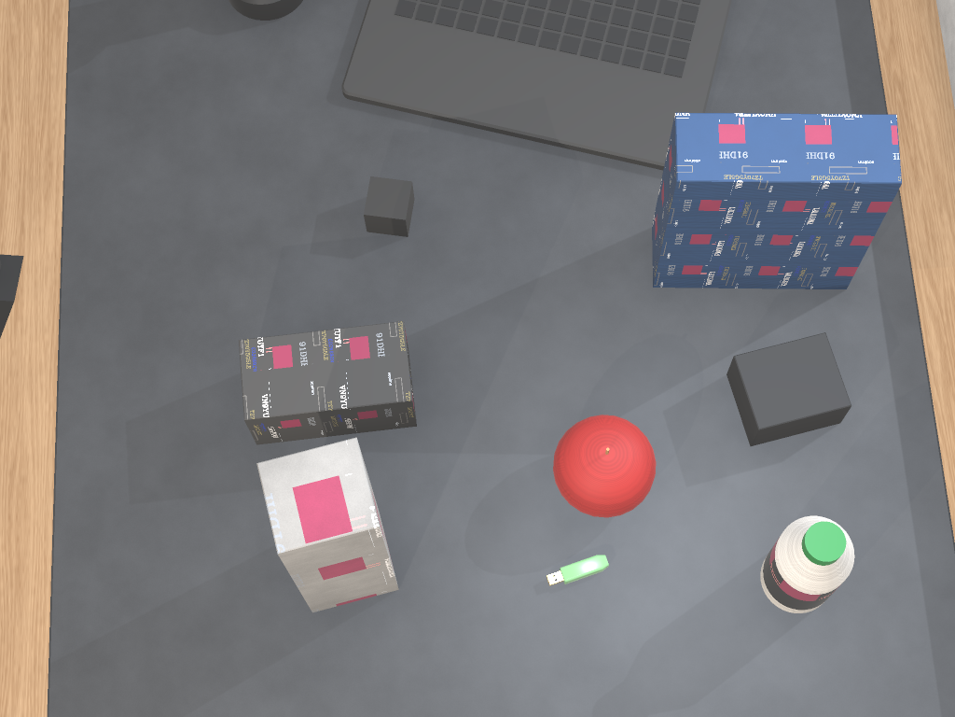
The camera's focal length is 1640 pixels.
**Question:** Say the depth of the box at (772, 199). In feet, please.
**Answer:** 4.0ft

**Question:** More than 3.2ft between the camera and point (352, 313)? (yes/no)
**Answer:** yes

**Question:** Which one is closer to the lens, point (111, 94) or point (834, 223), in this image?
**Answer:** point (834, 223)

